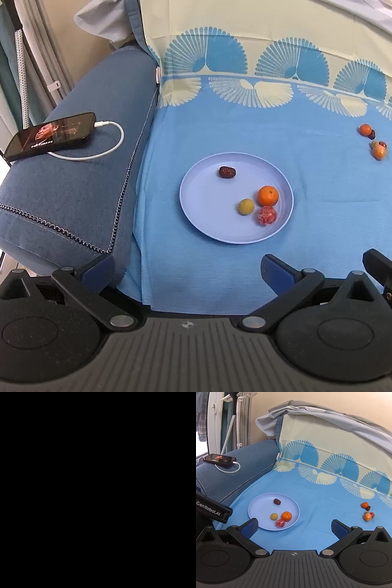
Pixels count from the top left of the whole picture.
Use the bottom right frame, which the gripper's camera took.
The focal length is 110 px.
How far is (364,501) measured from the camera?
56.6 cm

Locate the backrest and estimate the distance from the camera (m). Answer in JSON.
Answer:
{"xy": [326, 445], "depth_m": 0.696}

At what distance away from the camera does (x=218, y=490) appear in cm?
35.5

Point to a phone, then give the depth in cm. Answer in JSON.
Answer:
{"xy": [219, 459], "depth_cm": 40.0}

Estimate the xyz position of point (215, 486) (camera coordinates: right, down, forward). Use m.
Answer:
(-0.289, -0.016, 0.342)

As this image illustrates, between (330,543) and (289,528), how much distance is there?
15.6 centimetres

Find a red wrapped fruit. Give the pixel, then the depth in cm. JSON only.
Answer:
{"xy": [280, 523], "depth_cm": 36.8}

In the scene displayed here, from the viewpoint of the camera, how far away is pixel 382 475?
0.622m

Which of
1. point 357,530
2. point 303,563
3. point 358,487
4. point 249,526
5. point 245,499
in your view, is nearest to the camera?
point 303,563

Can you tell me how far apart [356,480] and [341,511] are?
0.356 meters

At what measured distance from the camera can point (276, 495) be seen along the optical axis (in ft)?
1.638

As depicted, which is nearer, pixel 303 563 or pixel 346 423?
pixel 303 563

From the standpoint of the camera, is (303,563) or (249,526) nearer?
(303,563)

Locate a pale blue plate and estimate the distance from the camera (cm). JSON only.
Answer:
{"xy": [259, 508], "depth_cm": 43.8}

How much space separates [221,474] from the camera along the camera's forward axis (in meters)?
0.369

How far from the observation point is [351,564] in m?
0.042

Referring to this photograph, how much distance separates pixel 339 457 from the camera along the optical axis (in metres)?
0.697

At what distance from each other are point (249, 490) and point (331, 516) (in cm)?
39.3

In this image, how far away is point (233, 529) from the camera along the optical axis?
3.14 inches

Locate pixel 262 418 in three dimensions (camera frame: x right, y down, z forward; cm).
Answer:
(-23.6, -53.5, 69.9)

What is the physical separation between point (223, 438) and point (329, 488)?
1011 millimetres

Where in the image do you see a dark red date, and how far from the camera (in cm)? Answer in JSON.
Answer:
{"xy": [277, 501], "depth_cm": 46.8}

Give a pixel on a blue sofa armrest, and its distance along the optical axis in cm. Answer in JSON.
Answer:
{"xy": [225, 479], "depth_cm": 38.2}
